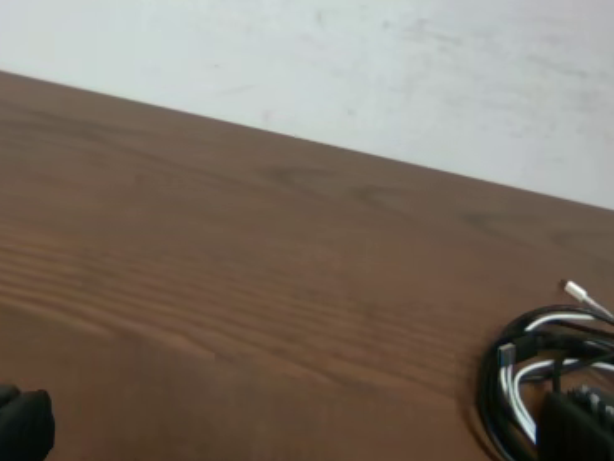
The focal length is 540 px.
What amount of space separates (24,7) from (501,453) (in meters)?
0.578

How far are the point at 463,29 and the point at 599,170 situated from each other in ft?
0.729

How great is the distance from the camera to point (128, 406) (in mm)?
277

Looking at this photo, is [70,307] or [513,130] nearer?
[70,307]

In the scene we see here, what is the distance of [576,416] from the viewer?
8.2 cm

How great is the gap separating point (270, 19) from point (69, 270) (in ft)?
1.038

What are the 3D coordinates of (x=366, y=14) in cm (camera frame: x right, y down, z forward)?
(5.7, -20.9, 52.0)

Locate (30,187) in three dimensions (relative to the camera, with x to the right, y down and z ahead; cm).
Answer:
(-21.6, -3.4, 41.7)

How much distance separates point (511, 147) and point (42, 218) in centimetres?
46.3

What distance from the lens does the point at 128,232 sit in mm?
398

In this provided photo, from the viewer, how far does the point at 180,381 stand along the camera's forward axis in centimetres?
29.6

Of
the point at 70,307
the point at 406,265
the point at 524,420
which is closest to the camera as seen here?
the point at 524,420

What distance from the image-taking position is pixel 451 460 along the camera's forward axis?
0.959 ft

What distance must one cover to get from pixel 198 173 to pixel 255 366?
0.227 m

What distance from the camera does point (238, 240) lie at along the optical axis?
1.374 feet

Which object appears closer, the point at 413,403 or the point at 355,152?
the point at 413,403

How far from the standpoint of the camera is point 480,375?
334 mm

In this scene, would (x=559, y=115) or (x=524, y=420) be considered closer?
(x=524, y=420)

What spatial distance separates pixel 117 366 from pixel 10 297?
0.279ft

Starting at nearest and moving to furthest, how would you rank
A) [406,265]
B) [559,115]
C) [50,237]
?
[50,237], [406,265], [559,115]

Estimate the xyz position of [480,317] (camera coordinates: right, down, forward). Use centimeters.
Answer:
(12.8, 6.4, 40.3)

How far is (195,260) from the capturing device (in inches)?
15.20

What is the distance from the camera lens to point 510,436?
295mm
